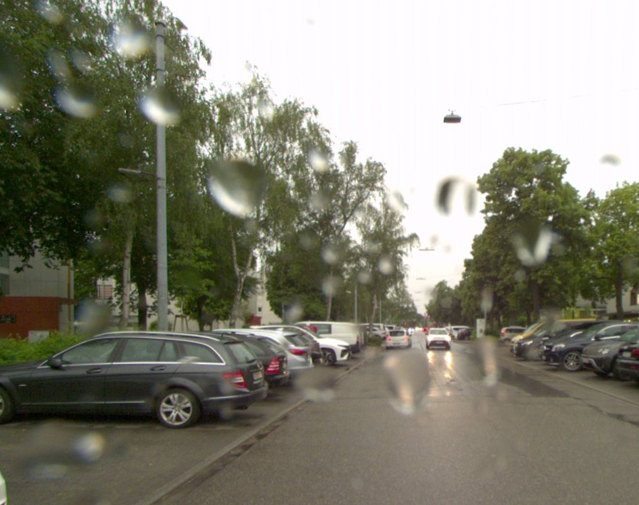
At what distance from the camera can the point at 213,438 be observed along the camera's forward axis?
7725 millimetres

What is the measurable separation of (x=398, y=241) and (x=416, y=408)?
123 feet

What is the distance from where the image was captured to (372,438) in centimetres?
717

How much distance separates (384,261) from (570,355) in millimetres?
23073

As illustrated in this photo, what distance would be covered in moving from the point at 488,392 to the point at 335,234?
2629cm

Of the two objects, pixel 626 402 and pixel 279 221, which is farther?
pixel 279 221

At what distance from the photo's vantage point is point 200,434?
7917mm

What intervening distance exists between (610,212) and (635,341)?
24281 millimetres

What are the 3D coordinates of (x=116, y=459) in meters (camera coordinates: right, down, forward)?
(-2.51, 2.65, 6.60)

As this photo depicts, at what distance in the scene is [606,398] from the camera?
33.9 ft

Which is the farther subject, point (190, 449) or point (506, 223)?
point (506, 223)

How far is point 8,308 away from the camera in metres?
34.9

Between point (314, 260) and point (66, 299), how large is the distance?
1618cm

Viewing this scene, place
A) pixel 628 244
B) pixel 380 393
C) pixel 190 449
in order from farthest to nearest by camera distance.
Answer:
pixel 628 244 → pixel 380 393 → pixel 190 449

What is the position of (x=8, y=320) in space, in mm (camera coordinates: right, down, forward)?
(-18548, 4552, 34836)

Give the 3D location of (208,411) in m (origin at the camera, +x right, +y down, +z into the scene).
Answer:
(-1.60, 2.41, 7.65)

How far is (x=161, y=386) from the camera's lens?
307 inches

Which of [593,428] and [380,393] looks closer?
[593,428]

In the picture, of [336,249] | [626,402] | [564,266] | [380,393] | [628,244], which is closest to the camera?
[626,402]

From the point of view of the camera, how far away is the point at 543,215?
27439mm

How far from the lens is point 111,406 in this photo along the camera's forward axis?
787 cm

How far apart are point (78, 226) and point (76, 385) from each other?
17213 millimetres

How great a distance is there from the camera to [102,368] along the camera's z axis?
318 inches
